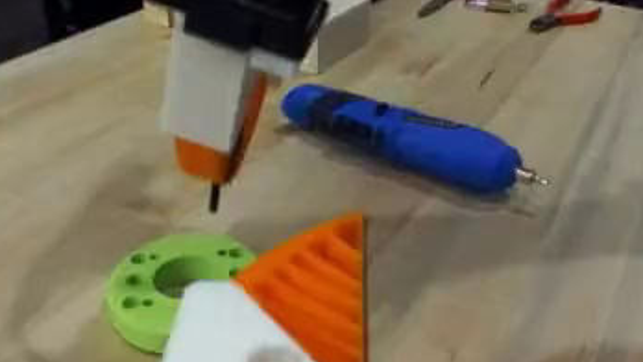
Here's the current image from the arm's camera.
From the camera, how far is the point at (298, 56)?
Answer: approximately 25.8 cm
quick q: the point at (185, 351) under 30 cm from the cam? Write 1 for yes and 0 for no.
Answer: 1
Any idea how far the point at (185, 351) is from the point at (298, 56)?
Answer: approximately 14.8 cm
